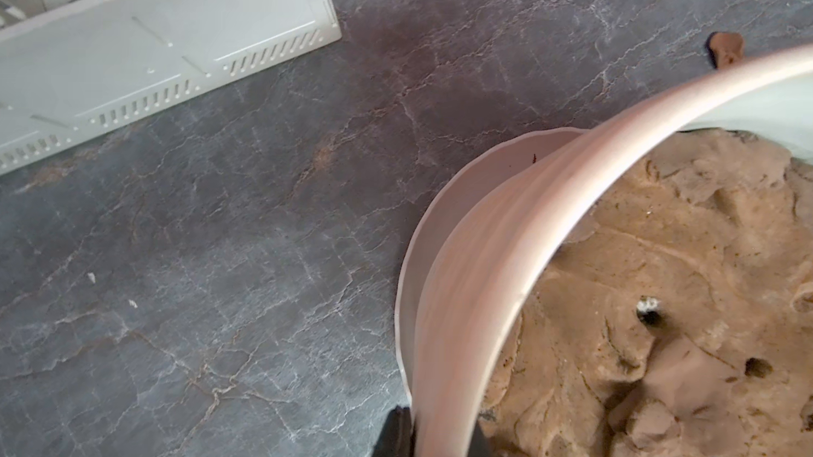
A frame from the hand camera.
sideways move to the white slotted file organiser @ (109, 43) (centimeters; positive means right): -14.7
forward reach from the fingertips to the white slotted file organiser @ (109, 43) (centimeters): 12.1
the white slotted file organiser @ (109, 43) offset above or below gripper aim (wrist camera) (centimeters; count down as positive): -7.8
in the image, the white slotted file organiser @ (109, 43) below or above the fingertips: above
